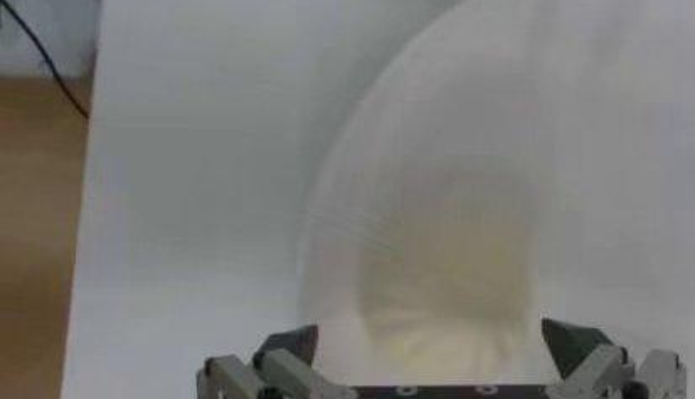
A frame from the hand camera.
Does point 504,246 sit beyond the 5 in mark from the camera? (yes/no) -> yes
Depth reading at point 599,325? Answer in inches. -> 10.4
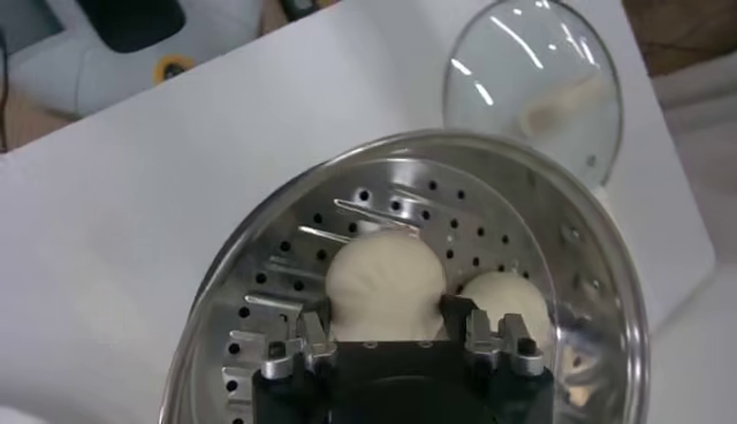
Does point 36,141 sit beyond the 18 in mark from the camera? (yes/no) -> no
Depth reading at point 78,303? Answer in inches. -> 13.1
